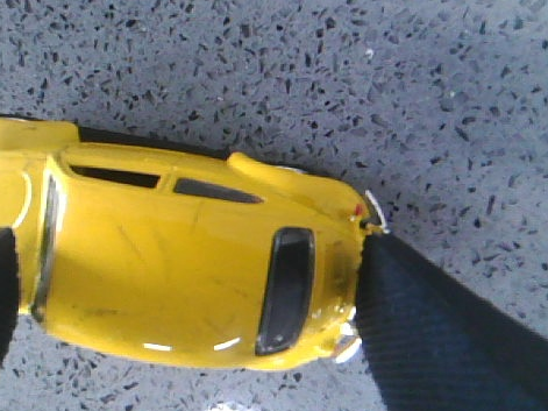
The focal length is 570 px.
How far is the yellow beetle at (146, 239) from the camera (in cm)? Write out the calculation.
Real size: about 4.3 cm
Edge pixels: (126, 357), (162, 149)
Apparent size = sqrt((162 - 126)^2 + (357 - 149)^2) = 211 px
Distance = focal length * real size / apparent size = 570 * 4.3 / 211 = 11.6 cm
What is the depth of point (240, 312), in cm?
11.0
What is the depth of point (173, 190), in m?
0.12
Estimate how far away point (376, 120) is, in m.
0.14
